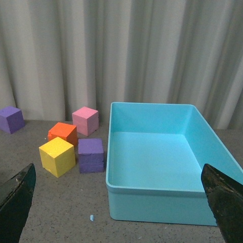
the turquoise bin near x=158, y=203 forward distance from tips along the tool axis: 0.148 metres
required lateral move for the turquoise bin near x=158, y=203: Right
